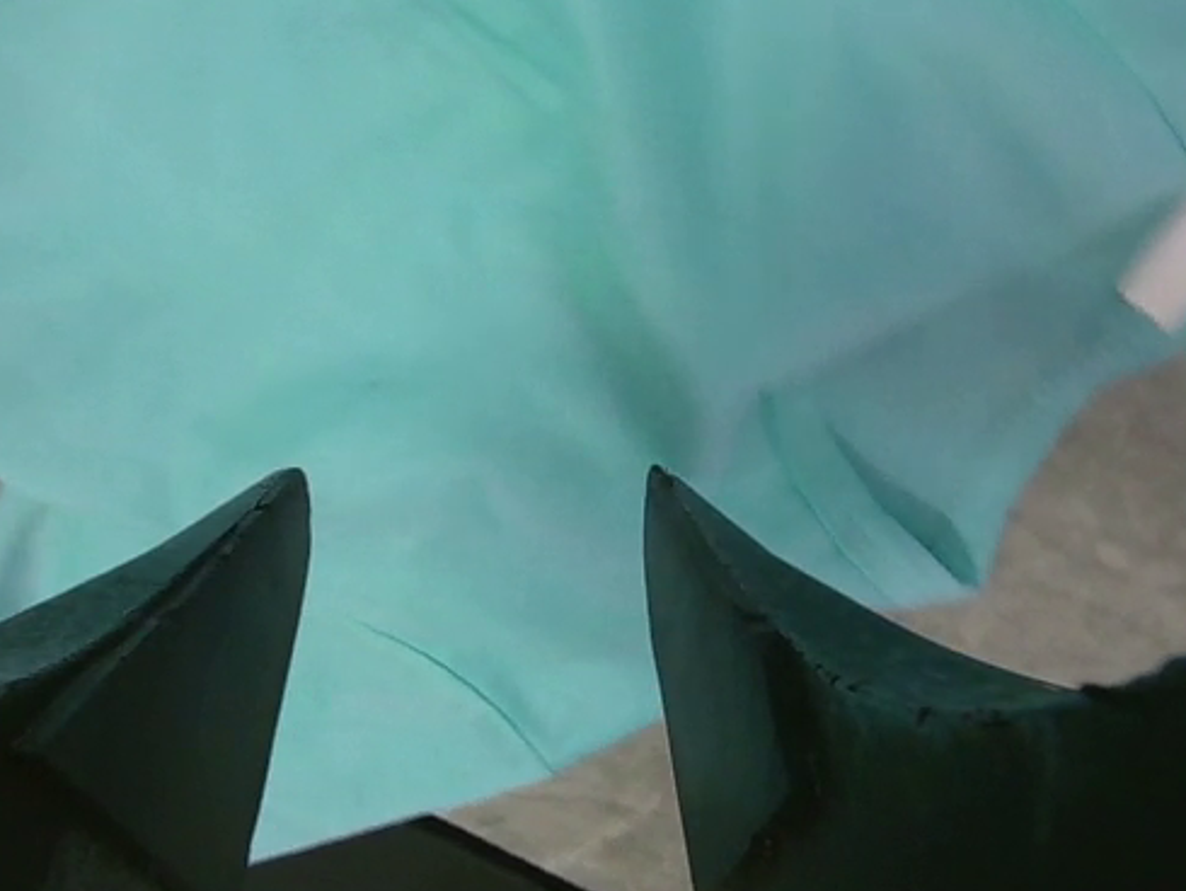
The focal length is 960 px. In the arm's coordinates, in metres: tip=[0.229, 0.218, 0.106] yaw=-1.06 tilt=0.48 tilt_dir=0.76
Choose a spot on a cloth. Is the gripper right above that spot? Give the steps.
Cloth: pixel (473, 161)
Spot straight below the gripper: (536, 300)
Offset right in the picture ~ -0.015 m
Offset up in the picture ~ 0.035 m
Picture right, in the arm's axes = (cos(yaw), sin(yaw)) = (cos(-1.06), sin(-1.06)) = (0.489, -0.872)
Picture up, in the arm's axes = (-sin(yaw), cos(yaw)) = (0.872, 0.489)
Move = offset right * picture right + offset up * picture up = -0.015 * (0.489, -0.872) + 0.035 * (0.872, 0.489) = (0.023, 0.030) m
New position = tip + move = (0.229, 0.218) + (0.023, 0.030) = (0.252, 0.248) m
Distance to move = sqrt(0.023**2 + 0.030**2) = 0.038 m
Lined up (within 0.02 m)? 0.038 >= 0.02, so no
